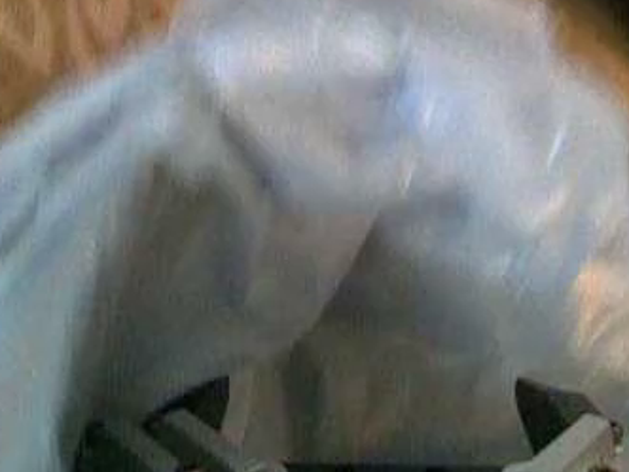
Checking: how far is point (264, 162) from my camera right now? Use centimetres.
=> About 12.9 cm.
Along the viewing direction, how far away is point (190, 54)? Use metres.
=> About 0.117 m.
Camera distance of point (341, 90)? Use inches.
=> About 5.3 in.
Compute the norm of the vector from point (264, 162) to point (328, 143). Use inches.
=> About 0.6 in.
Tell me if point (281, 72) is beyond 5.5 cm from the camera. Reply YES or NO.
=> YES.
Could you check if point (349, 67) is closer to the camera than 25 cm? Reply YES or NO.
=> YES.
